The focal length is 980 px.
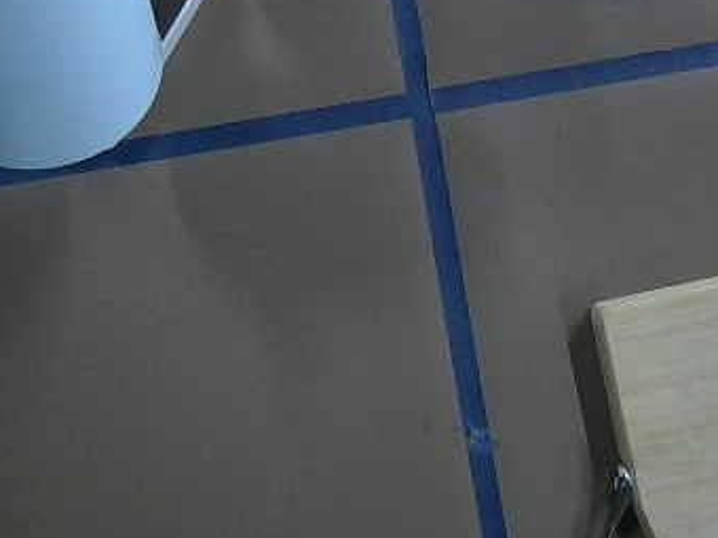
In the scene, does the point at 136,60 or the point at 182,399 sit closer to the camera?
the point at 136,60

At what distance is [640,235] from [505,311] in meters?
0.062

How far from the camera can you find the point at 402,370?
0.390 meters

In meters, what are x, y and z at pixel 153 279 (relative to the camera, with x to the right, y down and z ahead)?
(-0.081, 0.004, 0.390)

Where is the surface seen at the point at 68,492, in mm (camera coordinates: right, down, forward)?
(-113, 87, 394)

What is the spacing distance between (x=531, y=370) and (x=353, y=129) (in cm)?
11.8

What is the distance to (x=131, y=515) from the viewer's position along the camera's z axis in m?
0.394

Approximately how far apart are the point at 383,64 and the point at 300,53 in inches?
1.29

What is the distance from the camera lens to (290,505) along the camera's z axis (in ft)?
1.291

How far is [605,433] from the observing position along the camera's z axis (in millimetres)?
390

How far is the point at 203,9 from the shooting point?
1.261ft

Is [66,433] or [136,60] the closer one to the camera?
[136,60]

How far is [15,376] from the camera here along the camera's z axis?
1.288 ft

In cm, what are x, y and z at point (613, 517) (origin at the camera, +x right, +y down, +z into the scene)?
(9.9, 9.7, 38.5)

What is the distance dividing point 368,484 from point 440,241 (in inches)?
3.93

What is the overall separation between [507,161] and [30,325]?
19.8cm

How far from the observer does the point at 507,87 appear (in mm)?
384

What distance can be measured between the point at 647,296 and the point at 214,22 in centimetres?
20.0

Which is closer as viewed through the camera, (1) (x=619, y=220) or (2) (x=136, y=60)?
(2) (x=136, y=60)

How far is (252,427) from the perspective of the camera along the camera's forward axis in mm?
392

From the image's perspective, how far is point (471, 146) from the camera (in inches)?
15.17
